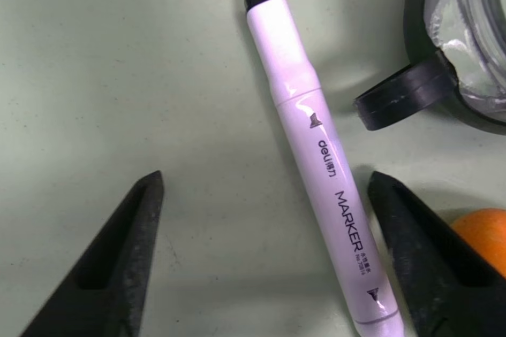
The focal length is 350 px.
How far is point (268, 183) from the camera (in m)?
0.12
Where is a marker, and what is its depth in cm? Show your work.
Position in the image: (293, 79)
Edge pixels: (308, 196), (353, 180)
Size in the image = sqrt((353 - 308)**2 + (196 - 180)**2) = 48 px
True size ~ 1.5 cm
Depth = focal length * true size / size in the image = 350 * 1.5 / 48 = 10.9 cm
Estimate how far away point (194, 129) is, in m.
0.12
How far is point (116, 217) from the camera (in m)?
0.10
